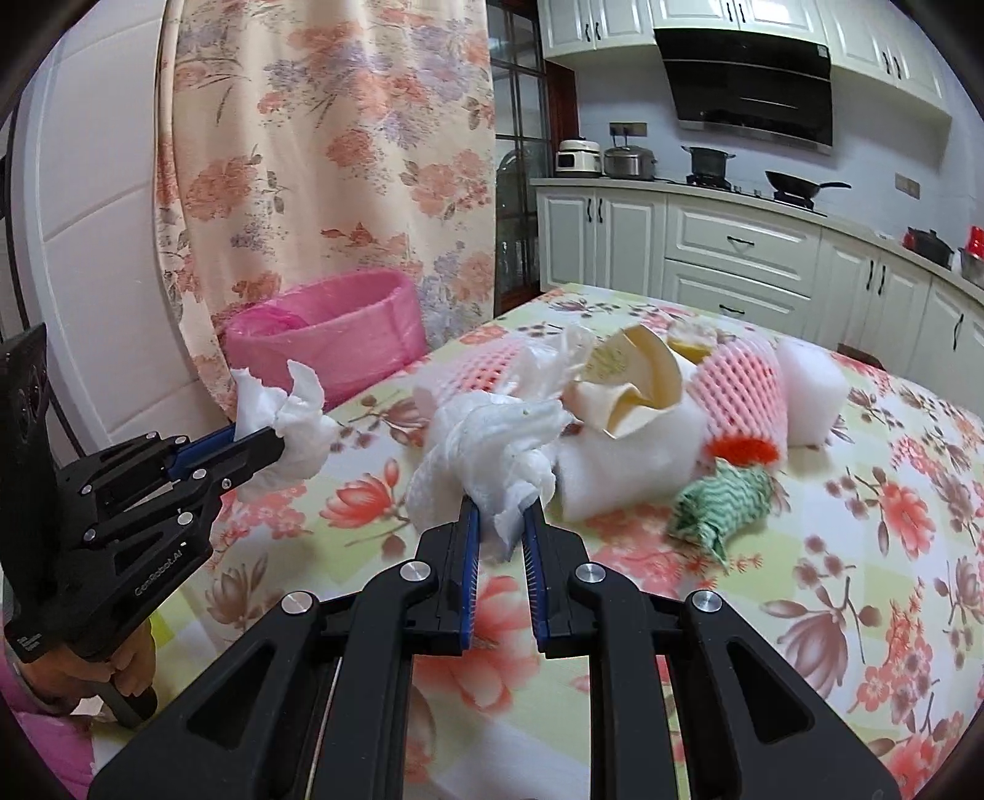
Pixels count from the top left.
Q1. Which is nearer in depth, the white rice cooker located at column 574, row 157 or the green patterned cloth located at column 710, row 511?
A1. green patterned cloth

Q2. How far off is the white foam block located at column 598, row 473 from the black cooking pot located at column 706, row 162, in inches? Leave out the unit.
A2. 76.2

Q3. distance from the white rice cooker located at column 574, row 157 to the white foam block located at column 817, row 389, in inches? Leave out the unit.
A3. 80.8

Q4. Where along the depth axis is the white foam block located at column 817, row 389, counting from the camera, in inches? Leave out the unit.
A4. 8.1

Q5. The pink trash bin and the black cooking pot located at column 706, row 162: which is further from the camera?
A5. black cooking pot

